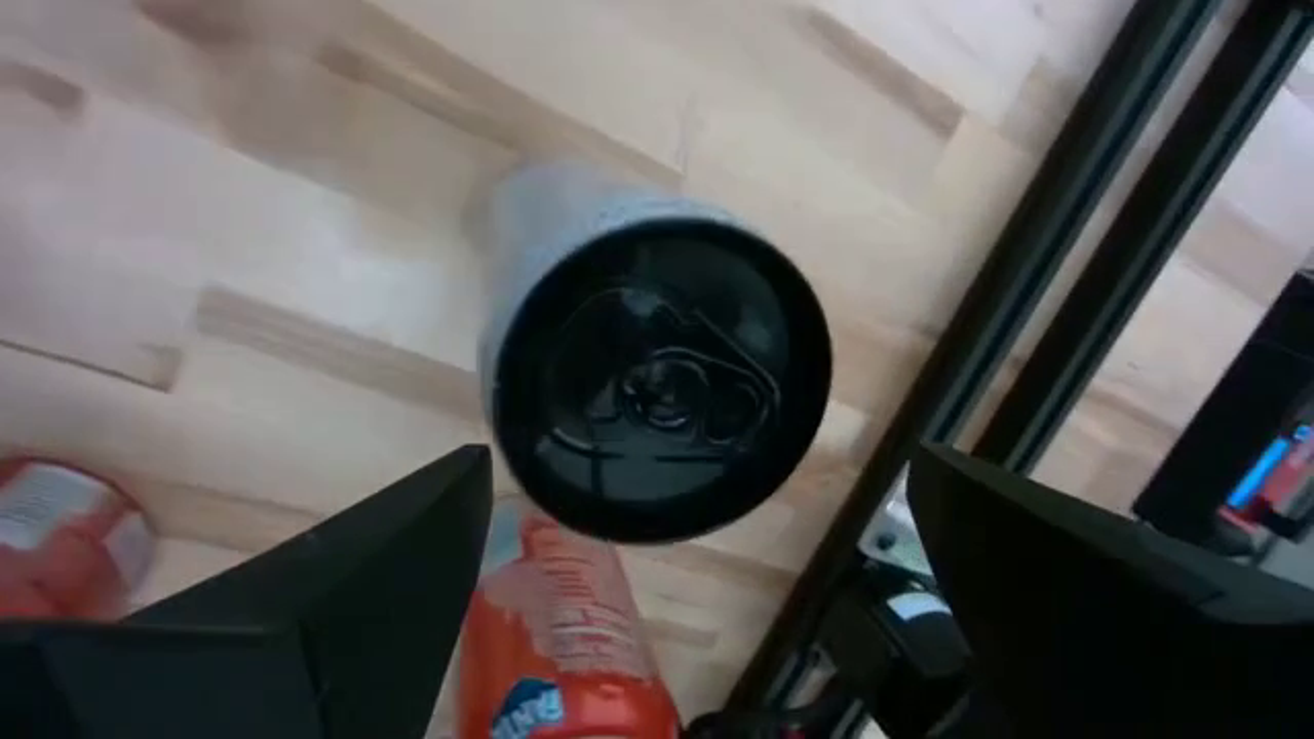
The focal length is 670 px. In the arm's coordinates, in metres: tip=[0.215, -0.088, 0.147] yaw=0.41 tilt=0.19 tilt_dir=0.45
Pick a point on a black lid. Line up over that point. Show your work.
Black lid: pixel (664, 370)
Spot straight below the gripper: (713, 468)
Offset right in the picture ≈ -0.008 m
Offset up in the picture ≈ 0.019 m
Picture right, in the arm's axes = (cos(yaw), sin(yaw)) = (cos(0.41), sin(0.41)) = (0.917, 0.399)
Picture up, in the arm's axes = (-sin(yaw), cos(yaw)) = (-0.399, 0.917)
Move = offset right * picture right + offset up * picture up = -0.008 * (0.917, 0.399) + 0.019 * (-0.399, 0.917) = (-0.015, 0.014) m
Goal = tip + move = (0.215, -0.088) + (-0.015, 0.014) = (0.200, -0.074) m
Distance to move = sqrt((-0.015)^2 + 0.014^2) = 0.021 m
Lined up before moving (within 0.02 m)? 0.021 >= 0.02, so no
